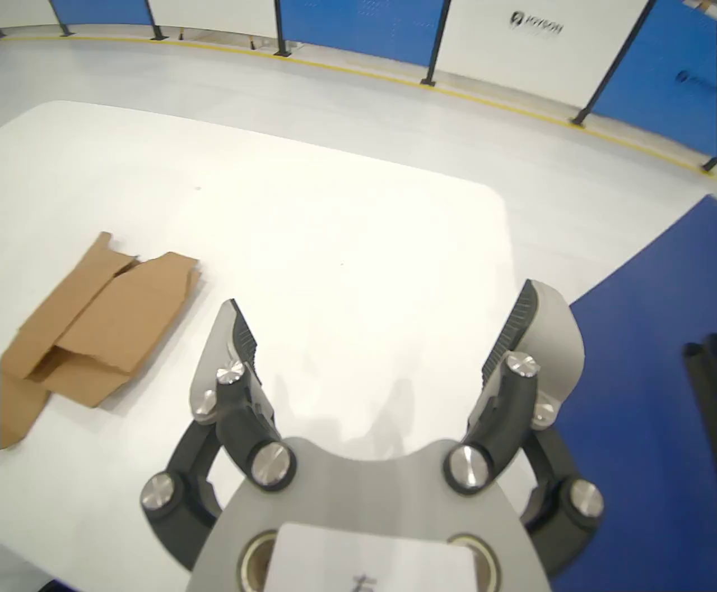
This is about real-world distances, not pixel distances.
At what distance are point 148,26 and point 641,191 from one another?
4004mm

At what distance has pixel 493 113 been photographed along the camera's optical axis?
75.05 inches

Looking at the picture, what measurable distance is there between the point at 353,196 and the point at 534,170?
1.71 metres

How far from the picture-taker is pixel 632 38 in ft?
4.82

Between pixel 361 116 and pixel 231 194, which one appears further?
pixel 361 116

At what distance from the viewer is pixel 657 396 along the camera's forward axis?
203 mm

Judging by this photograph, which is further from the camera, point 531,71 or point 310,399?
point 531,71

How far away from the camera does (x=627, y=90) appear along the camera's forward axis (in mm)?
1680

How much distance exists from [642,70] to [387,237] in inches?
98.10

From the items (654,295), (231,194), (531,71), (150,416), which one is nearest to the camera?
(150,416)

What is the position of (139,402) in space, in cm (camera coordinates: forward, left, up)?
(21.1, 19.1, -9.7)

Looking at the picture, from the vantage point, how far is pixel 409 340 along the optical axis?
0.31 metres

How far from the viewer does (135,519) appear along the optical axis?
0.17m

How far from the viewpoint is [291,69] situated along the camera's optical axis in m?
2.00

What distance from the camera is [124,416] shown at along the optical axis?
0.20 metres

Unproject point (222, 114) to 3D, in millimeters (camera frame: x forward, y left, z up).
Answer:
(1647, 927, 1093)

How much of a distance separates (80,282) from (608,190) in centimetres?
230.7

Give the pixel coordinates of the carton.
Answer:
(96,324)
